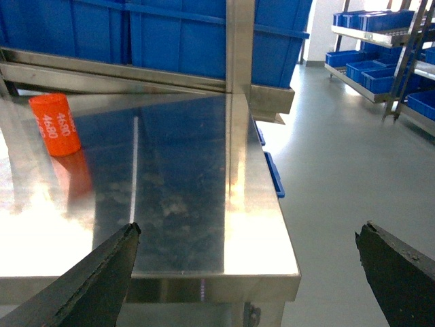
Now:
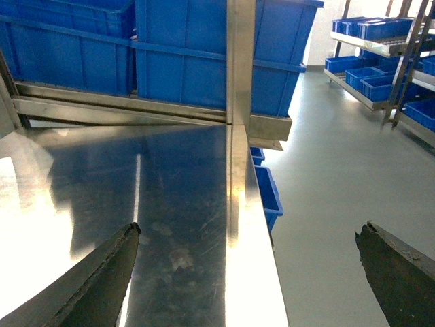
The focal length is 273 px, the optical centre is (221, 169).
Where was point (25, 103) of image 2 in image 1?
[12, 69]
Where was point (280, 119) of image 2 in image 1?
[282, 90]
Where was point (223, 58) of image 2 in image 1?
[223, 22]
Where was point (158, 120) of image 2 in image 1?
[154, 89]
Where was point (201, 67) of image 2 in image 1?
[199, 32]
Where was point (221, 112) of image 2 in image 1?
[220, 82]
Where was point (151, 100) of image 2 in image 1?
[146, 68]
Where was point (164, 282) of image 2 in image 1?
[153, 225]
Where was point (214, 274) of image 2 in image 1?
[211, 218]
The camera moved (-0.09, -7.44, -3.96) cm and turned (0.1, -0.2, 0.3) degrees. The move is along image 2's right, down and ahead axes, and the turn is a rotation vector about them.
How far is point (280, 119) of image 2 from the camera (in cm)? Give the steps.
Same point in image 1: (282, 90)
Lens distortion: small
Corrected for the turn = (282, 90) rotated by (-0.1, 0.2, -0.3) degrees = (283, 90)
Disparity in y = 90 - 119 = -29 px
Pixels from centre = 90 - 169 = -79 px
Depth = (focal length × move down - pixels from centre × move ahead) / disparity = (273 × (-7.44) - (-79) × (-3.96)) / (-29) = (-2031.12 - 312.84) / (-29) = -2343.96 / (-29) = 80.8 cm
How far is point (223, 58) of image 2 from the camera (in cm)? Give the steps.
Same point in image 1: (223, 22)
Lens distortion: small
Corrected for the turn = (223, 22) rotated by (-0.1, 0.2, -0.3) degrees = (223, 23)
Disparity in y = 23 - 58 = -35 px
Pixels from centre = 23 - 169 = -146 px
Depth = (focal length × move down - pixels from centre × move ahead) / disparity = (273 × (-7.44) - (-146) × (-3.96)) / (-35) = (-2031.12 - 578.16) / (-35) = -2609.28 / (-35) = 74.6 cm
